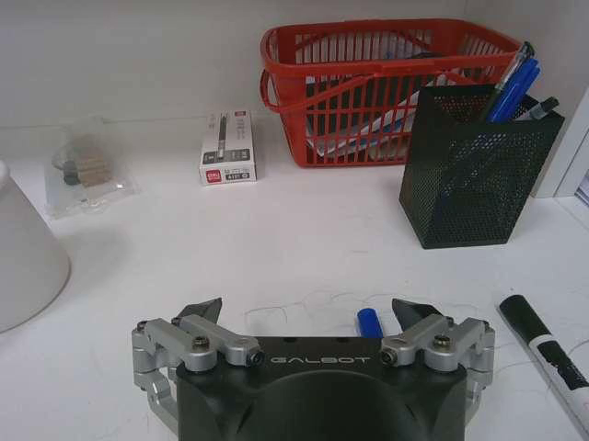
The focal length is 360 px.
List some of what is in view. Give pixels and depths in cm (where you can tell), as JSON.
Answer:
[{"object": "mesh pen cup", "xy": [474, 165]}, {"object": "blue pen", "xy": [368, 322], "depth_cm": 22.8}]

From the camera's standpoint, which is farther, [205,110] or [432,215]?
[205,110]

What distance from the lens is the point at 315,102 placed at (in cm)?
32.8

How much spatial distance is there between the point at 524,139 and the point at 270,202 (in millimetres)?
214

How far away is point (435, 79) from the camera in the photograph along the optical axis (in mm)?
324

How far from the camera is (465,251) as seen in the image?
292 millimetres

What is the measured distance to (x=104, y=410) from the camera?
8.04 inches

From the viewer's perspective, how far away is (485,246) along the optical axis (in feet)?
0.968

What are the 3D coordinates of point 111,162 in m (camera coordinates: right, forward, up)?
(-0.202, 0.407, 0.069)

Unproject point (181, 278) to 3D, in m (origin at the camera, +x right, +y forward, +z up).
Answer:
(-0.084, 0.280, -0.044)

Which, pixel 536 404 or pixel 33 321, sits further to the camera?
pixel 33 321

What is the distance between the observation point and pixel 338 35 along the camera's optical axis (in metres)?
0.453

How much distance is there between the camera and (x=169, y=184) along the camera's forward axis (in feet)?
1.272

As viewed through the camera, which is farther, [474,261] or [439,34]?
[439,34]

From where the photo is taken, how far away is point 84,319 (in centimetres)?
25.4

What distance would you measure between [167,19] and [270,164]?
0.756 feet

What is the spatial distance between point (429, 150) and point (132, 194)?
289mm

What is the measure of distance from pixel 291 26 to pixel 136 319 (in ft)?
1.238
